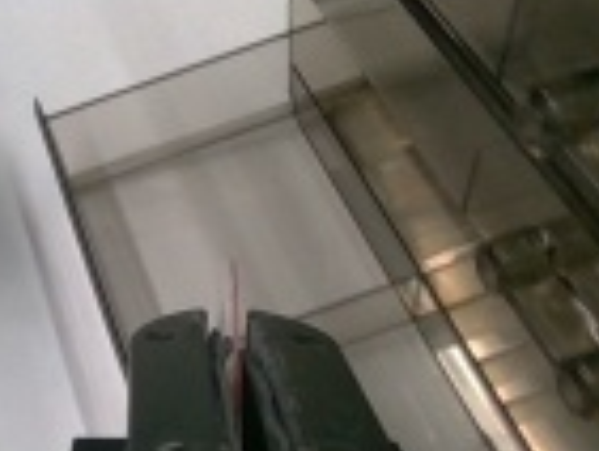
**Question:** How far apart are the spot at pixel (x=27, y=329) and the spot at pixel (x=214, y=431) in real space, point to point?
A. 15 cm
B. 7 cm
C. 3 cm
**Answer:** A

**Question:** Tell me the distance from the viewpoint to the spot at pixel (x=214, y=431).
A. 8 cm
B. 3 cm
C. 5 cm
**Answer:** A

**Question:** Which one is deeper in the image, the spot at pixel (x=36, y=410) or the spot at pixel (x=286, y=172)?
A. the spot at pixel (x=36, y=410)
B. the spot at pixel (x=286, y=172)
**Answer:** B

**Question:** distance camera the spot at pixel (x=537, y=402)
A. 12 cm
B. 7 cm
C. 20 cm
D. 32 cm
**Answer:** C

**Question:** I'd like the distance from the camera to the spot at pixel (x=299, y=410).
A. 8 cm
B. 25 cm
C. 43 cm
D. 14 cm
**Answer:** A

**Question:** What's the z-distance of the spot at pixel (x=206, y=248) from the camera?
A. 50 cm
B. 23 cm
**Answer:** B

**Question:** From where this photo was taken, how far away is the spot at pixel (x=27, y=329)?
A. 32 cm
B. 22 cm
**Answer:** B

